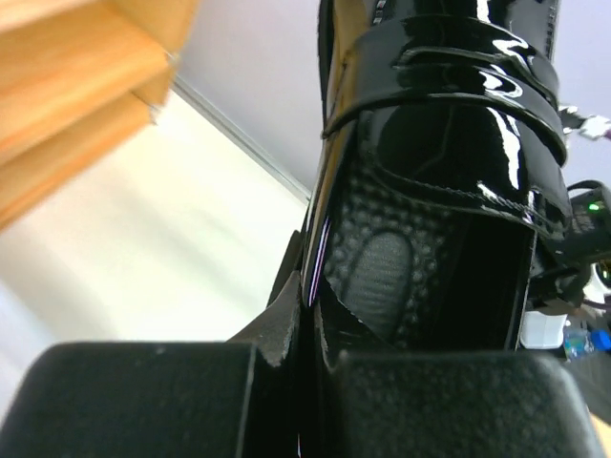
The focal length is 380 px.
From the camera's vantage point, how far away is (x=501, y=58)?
11.6 centimetres

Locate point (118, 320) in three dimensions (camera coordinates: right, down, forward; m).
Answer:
(-0.272, 0.126, 0.524)

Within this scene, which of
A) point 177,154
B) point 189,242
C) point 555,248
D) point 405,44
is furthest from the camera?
point 177,154

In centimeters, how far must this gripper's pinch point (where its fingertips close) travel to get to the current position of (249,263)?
53.9

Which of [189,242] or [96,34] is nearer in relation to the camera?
[96,34]

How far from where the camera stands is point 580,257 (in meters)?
0.328

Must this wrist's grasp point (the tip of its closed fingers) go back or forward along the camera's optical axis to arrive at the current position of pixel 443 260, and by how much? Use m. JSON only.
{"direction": "forward", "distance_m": 0.020}

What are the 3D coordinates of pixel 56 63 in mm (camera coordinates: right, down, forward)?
(-325, -214, 472)

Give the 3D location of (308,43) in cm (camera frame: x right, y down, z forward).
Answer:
(-0.4, -33.7, 66.8)

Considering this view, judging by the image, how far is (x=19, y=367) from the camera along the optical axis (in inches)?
17.55

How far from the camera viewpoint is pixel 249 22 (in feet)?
2.244

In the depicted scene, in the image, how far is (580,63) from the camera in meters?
0.520

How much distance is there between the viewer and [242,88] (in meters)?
0.783

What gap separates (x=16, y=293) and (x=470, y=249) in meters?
0.550

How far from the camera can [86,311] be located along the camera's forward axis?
50.7cm

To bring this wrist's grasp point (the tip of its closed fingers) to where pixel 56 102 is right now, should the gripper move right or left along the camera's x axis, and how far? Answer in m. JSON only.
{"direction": "left", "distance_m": 0.309}

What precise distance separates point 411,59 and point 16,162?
61.4 centimetres

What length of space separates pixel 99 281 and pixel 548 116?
571 millimetres

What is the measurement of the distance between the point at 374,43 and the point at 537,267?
0.328 meters

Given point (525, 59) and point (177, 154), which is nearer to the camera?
point (525, 59)

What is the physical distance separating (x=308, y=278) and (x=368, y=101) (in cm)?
5.7

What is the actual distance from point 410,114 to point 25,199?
59.4cm

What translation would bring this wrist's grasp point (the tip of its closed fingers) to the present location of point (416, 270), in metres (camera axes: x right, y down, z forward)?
(0.050, -0.001, 0.020)

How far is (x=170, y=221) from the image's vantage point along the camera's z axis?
630 mm

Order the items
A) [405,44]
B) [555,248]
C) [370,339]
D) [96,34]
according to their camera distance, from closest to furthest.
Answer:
[370,339]
[405,44]
[555,248]
[96,34]

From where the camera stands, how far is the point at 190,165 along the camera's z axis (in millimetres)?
699

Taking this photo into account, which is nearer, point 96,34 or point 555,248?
point 555,248
